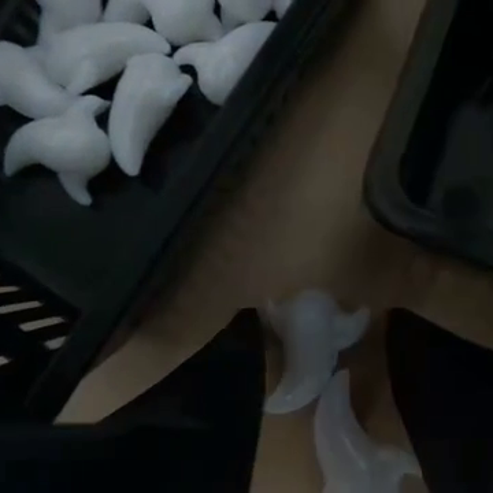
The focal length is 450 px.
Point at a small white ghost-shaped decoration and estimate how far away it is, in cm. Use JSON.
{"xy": [63, 143], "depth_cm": 9.9}
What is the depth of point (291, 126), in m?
0.107
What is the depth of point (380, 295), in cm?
10.1
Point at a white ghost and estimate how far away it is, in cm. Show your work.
Pixel: (315, 329)
Edge pixels: (316, 397), (318, 291)
Span in pixels = √((318 − 316)² + (397 − 291)²) = 106 px
True span ≈ 2.3 cm
Depth = focal length × true span / span in pixels = 450 × 2.3 / 106 = 9.8 cm
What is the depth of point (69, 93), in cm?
10.5
